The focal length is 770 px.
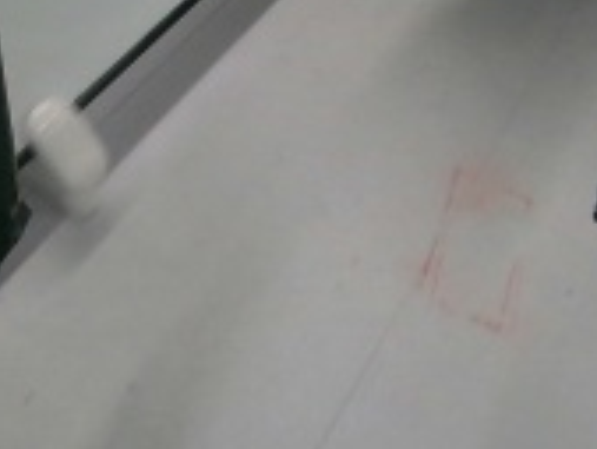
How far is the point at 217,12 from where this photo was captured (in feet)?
0.753

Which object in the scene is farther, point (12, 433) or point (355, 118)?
point (355, 118)

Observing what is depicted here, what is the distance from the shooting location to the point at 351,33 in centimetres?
23.8

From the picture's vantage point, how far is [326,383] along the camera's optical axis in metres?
0.186

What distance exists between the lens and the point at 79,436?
0.167 metres

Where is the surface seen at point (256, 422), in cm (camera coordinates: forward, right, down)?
(17.8, -1.0, 4.4)

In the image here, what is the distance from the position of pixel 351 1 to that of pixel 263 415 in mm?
136

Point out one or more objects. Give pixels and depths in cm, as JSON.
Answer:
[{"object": "small white clip", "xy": [61, 153], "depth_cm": 16.4}]

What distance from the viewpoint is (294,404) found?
0.595 feet

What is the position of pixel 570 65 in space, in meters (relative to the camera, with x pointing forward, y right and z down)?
(0.254, 0.090, -0.053)

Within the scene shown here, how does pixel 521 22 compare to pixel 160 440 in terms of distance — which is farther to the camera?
pixel 521 22

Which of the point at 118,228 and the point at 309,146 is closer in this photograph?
the point at 118,228

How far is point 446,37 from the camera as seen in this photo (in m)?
0.247

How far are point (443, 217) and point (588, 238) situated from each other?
0.044m

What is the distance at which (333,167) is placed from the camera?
8.41 inches

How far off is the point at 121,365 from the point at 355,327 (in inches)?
2.26

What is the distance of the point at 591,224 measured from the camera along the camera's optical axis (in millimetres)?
226

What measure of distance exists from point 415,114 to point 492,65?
0.037m
